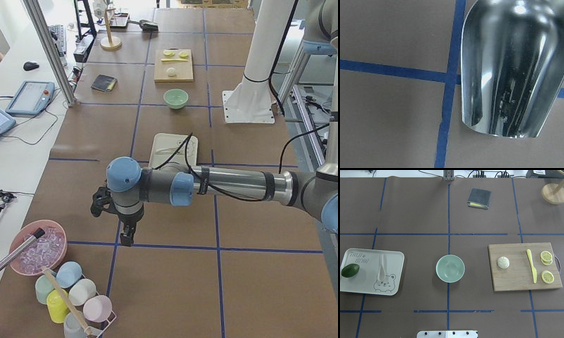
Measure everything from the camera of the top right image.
The estimated depth of the metal scoop at pixel column 518, row 68 from the camera is 0.301 m.
In camera coordinates, the point at column 442, row 87 has a depth of 0.330 m.
Measured in 3D, the distance from the point at column 535, row 159 to the metal scoop at pixel column 518, row 68 is 0.097 m.
The point at column 535, row 159 is at a depth of 0.338 m.
The point at column 535, row 89 lies at roughly 0.304 m from the camera.
The point at column 348, row 96 sits 0.328 m from the camera.
